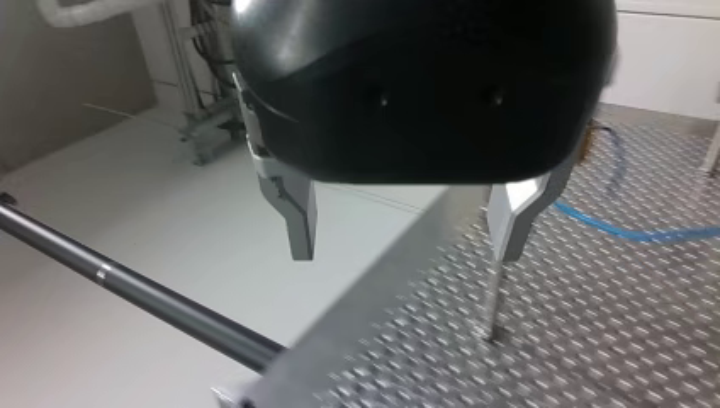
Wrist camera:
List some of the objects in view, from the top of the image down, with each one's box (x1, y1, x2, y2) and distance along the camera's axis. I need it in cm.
1. metal equipment stand: [158, 2, 243, 165], 211.0 cm
2. black metal pole: [0, 201, 284, 372], 46.9 cm
3. thin metal rod: [482, 260, 504, 342], 38.7 cm

